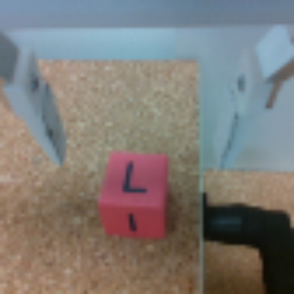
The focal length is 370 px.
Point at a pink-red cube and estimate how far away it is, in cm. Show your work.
Position in the image: (134, 197)
Endpoints: (133, 155), (133, 236)
Apparent size = 236 - 155 = 81 px
True size ≈ 4.4 cm
Distance = focal length * true size / apparent size = 370 * 4.4 / 81 = 20.1 cm
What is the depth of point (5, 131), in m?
0.27
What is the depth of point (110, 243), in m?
0.21
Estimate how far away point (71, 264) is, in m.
0.20
